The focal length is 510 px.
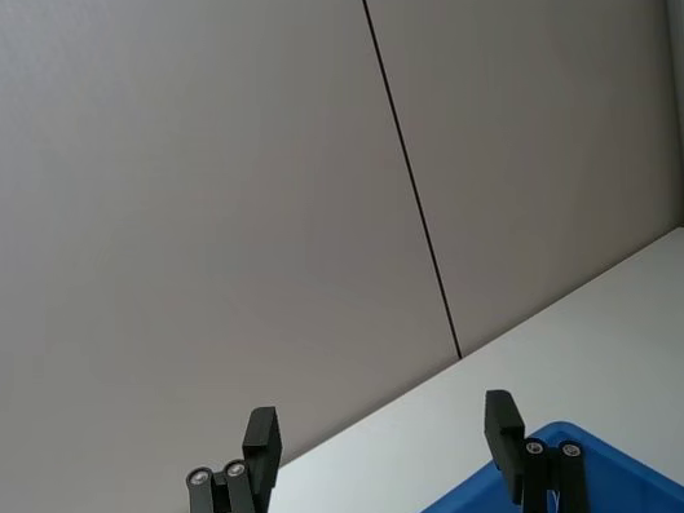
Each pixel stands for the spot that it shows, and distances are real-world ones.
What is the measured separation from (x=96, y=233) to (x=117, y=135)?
8.1cm

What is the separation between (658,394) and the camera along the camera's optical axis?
17.75 inches

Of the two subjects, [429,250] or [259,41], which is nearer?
[259,41]

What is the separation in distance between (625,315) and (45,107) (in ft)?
2.01

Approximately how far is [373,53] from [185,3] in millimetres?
176

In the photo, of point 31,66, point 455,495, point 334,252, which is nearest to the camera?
point 455,495

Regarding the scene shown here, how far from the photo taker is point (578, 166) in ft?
2.09

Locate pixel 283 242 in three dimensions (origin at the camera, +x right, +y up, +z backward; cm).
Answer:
(-5.5, 1.4, -48.6)

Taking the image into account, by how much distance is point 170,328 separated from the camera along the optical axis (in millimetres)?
454

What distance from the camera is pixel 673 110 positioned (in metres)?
0.69

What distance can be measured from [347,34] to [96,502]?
47.5 cm

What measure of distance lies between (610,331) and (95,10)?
23.13 inches

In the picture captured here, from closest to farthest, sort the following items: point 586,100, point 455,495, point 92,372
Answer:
point 455,495 → point 92,372 → point 586,100

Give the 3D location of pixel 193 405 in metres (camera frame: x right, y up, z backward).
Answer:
(-0.135, -0.136, -0.474)

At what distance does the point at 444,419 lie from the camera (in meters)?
0.51

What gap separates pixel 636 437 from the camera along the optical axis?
414 mm

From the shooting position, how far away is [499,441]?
0.16 metres

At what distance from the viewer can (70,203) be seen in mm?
405

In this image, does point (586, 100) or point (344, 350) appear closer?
point (344, 350)

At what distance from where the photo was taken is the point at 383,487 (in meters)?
0.45

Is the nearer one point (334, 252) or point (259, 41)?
point (259, 41)

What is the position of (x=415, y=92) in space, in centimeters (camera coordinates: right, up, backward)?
(7.6, 17.0, -51.9)

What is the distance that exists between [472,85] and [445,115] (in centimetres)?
4.8
